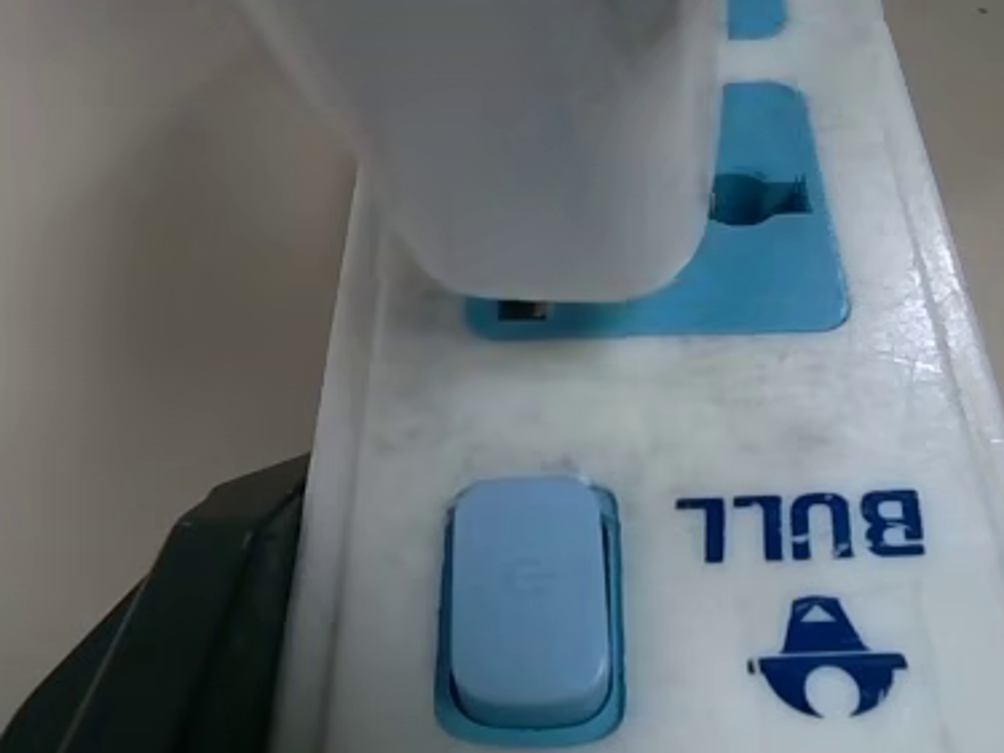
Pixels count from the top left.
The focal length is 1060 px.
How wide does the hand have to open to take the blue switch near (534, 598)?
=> Approx. 1.2 centimeters
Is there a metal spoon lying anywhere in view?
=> No, there isn't.
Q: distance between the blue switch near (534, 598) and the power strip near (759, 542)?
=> Approx. 1.8 centimeters
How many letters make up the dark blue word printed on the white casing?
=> There are four letters in the word.
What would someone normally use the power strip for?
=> It is used to supply electricity to several plugged-in devices at once.
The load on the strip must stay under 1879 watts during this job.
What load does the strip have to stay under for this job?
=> 1879 watts
